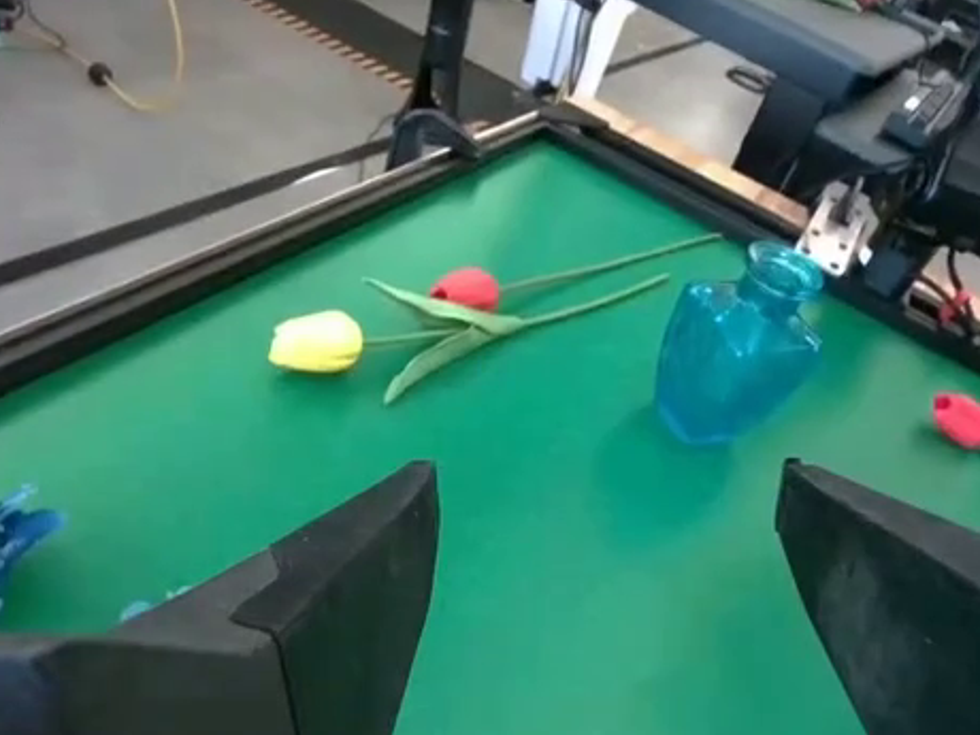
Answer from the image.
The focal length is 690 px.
<question>Which side of the blue vase is the midpoint between the yellow bud and the blue vase, right or left?</question>
<answer>left</answer>
<question>Suppose a gust pushed the yellow bud leftward in the camera's view. Would that bring it nearer to the blue vase side to side?</question>
<answer>no</answer>
